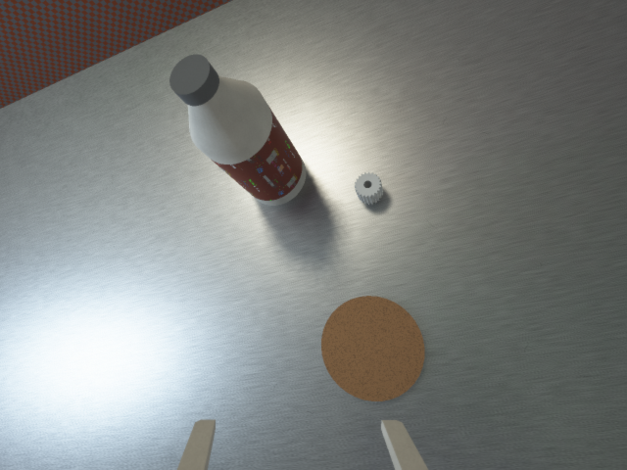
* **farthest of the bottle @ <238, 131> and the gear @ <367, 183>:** the gear
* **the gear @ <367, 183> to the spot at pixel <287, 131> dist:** 11.5 centimetres
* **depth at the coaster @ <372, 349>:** 32.4 centimetres
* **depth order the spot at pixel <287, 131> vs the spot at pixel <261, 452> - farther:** the spot at pixel <287, 131>
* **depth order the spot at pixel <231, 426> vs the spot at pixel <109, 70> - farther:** the spot at pixel <109, 70>
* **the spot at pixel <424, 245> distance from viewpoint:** 33.9 centimetres
